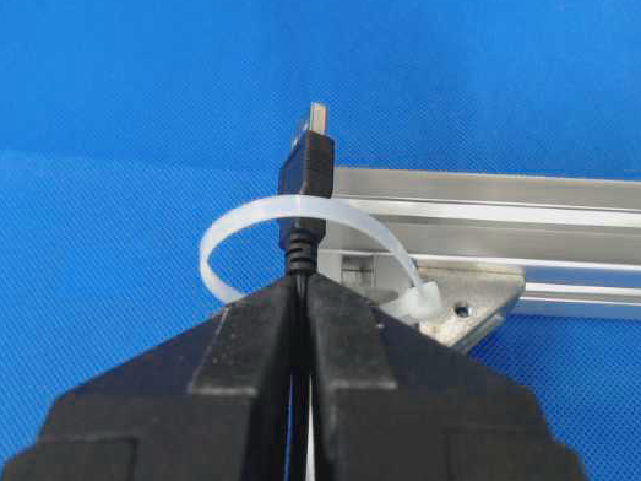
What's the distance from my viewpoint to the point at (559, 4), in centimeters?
30.8 centimeters
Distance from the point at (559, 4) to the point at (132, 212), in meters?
0.181 meters
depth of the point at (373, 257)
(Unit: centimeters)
20.7 centimeters
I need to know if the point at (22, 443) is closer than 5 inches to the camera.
no
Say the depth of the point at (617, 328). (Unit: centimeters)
23.0 centimeters
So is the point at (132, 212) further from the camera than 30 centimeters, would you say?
no
